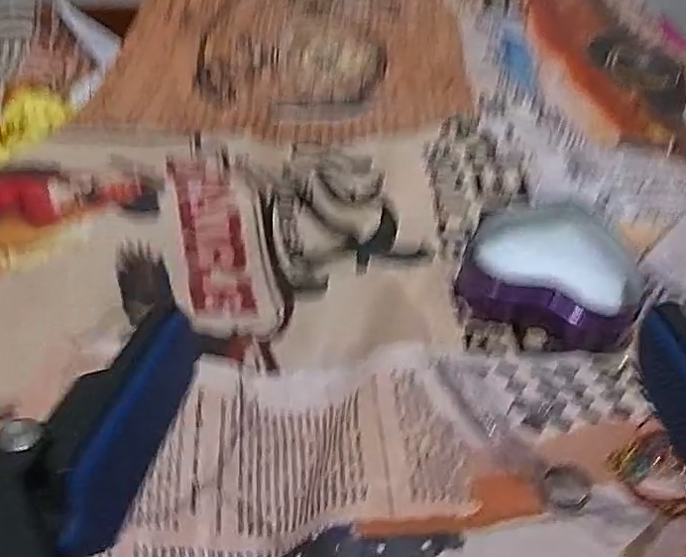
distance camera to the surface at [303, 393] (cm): 29.3
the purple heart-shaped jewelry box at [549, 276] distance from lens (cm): 31.5
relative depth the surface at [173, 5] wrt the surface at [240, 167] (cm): 14.6
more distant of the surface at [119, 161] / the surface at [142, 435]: surface at [119, 161]
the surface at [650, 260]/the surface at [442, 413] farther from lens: surface at [650, 260]
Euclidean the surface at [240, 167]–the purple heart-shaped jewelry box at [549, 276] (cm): 29.9
